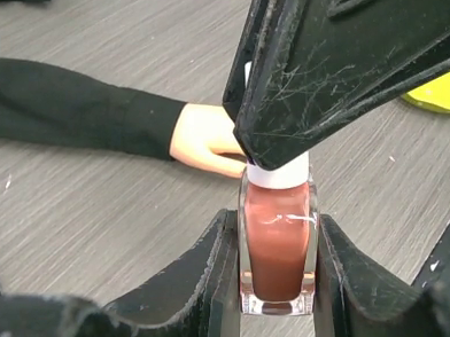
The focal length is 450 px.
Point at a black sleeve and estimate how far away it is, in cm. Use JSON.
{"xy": [29, 101], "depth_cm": 44.3}
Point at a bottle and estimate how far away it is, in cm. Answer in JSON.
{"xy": [279, 216], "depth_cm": 10.8}
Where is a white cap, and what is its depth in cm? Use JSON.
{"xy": [292, 174], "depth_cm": 11.0}
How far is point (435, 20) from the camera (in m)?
0.105
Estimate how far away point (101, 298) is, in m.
0.399
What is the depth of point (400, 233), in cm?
49.2
